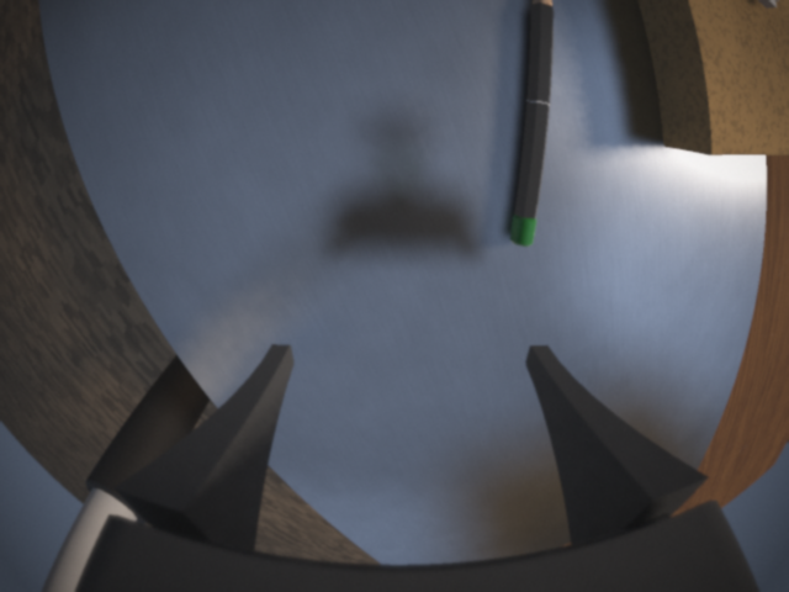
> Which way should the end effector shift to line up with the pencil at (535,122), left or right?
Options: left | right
right
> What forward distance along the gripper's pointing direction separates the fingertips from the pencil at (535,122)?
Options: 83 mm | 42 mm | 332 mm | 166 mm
42 mm
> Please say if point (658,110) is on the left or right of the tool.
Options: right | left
right
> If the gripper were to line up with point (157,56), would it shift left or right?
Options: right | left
left
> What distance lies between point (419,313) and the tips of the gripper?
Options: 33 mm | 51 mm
51 mm
